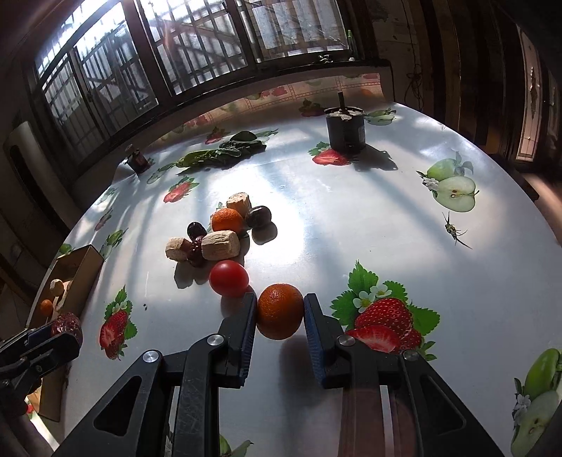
Please give distance of the spot at <337, 181> from the spot at <421, 346>.
(A) 20 centimeters
(B) 13 centimeters
(C) 51 centimeters
(D) 32 centimeters
-> (A) 20 centimeters
Please give distance of the spot at <292, 283> from the spot at <157, 207>.
(A) 29 centimeters
(B) 44 centimeters
-> (A) 29 centimeters
Please give distance of the spot at <337, 300> from the spot at <409, 259>.
(A) 7 centimeters
(B) 3 centimeters
-> (A) 7 centimeters
Range to the spot at <140, 284>?
(A) 12 centimeters
(B) 21 centimeters
(C) 37 centimeters
-> (B) 21 centimeters
From the camera's point of view, is the spot at <337, 300> or the spot at <337, 181> farther away?
(A) the spot at <337, 181>
(B) the spot at <337, 300>
-> (A) the spot at <337, 181>
Does the spot at <157, 207> or the spot at <409, 259> sit farther from the camera?
(A) the spot at <409, 259>
(B) the spot at <157, 207>
-> (B) the spot at <157, 207>
